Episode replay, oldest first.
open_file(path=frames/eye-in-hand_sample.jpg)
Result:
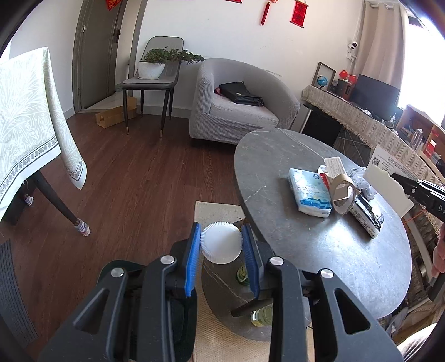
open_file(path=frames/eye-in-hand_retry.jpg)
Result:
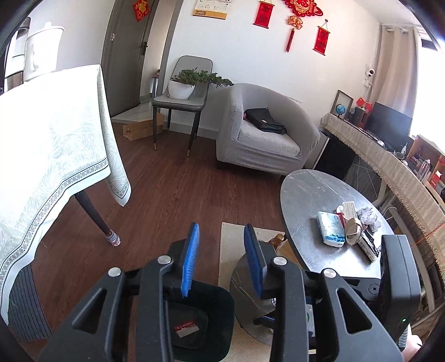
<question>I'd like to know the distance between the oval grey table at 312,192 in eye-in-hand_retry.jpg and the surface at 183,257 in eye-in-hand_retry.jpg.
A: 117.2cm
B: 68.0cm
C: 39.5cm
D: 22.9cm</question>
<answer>C</answer>
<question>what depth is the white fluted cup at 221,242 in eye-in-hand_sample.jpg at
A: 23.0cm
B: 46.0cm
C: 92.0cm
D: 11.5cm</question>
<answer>D</answer>
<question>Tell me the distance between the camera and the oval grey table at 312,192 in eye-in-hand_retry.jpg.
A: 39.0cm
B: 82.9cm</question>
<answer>A</answer>
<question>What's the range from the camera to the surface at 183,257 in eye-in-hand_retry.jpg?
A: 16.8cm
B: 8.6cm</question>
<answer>B</answer>
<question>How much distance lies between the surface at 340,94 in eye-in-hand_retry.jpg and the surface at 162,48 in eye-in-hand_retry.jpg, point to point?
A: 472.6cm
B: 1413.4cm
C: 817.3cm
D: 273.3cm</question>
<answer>D</answer>
